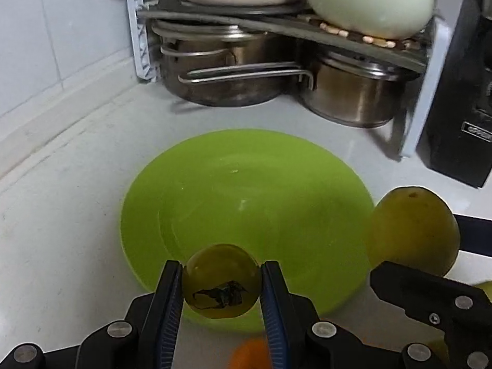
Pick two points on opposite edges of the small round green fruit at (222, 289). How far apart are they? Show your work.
True size ≈ 2.8 cm
Edges: (222, 243), (222, 319)
Size in the image = 319 − 243 = 76 px
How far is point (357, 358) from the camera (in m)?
0.063
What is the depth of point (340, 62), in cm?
33.6
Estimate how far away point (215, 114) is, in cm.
41.0
